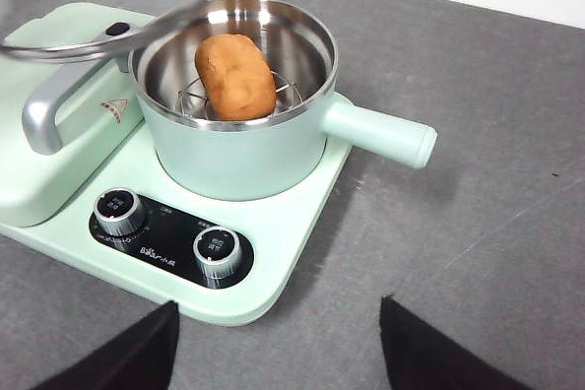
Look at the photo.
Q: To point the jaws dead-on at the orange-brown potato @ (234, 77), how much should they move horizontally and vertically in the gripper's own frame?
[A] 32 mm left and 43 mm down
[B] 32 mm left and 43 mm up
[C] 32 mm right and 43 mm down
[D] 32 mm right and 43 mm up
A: B
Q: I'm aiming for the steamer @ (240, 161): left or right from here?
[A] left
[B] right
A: A
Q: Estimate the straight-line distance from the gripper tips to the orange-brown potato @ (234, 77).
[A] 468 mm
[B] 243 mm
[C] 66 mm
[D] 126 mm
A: B
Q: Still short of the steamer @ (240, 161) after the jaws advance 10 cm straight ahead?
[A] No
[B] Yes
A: B
